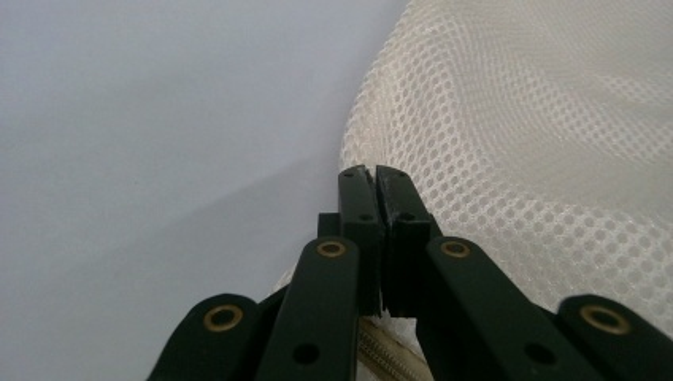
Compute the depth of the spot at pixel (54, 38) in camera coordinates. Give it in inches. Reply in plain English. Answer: The spot at pixel (54, 38) sits about 5.7 in away.
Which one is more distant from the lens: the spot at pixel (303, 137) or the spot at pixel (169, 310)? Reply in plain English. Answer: The spot at pixel (303, 137) lies farther out.
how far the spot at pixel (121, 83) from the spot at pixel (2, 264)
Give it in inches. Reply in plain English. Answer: Somewhere around 3.1 in.
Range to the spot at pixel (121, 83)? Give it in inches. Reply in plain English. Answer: I'd estimate 5.6 in.
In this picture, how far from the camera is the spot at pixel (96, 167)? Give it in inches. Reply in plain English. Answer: 5.0 in or so.
